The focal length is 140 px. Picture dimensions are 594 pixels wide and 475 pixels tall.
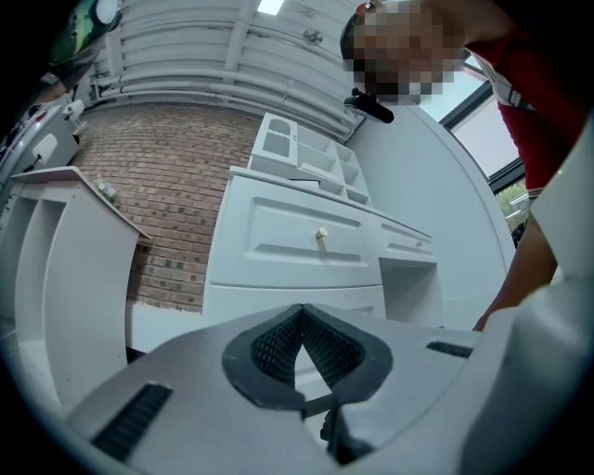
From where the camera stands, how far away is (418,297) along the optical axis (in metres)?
0.651

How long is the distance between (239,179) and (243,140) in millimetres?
1349

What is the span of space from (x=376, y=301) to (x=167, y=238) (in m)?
1.089

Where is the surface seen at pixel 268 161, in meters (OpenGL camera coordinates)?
(-0.195, 0.482, -0.834)

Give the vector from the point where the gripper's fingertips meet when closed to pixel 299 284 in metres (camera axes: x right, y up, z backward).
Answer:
(-0.007, -0.034, -0.137)

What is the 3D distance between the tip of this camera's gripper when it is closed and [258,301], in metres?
0.133

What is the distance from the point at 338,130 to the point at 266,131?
1376 millimetres

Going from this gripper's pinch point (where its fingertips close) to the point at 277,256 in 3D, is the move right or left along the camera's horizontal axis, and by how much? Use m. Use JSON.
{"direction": "left", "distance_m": 0.047}

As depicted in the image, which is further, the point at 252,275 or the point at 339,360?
the point at 252,275

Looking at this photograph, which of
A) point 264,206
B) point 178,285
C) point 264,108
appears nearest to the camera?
point 264,206

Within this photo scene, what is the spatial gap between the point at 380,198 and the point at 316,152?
85.9 cm

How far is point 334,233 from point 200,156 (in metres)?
1.311

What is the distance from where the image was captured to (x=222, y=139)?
1111 mm

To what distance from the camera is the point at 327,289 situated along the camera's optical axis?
0.265m

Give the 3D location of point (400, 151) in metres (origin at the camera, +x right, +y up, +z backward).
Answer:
(1.094, 0.917, -1.185)

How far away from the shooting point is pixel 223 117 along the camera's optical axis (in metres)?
1.230

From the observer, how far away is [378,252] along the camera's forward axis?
36.7cm

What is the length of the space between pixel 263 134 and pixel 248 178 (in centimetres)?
85.9

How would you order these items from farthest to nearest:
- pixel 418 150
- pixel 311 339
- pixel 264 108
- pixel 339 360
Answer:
pixel 264 108, pixel 418 150, pixel 311 339, pixel 339 360

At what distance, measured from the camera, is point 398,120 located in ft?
3.835

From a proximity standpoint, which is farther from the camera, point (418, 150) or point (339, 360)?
point (418, 150)

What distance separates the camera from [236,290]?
7.92 inches

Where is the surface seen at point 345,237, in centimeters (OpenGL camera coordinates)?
(11.5, -0.1, -33.5)

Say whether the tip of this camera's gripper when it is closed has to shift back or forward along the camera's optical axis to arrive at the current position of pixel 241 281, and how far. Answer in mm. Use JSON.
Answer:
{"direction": "forward", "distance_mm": 100}

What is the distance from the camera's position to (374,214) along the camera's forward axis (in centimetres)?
42.6

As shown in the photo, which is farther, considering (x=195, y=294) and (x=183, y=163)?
(x=183, y=163)

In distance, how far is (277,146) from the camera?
2.916 ft
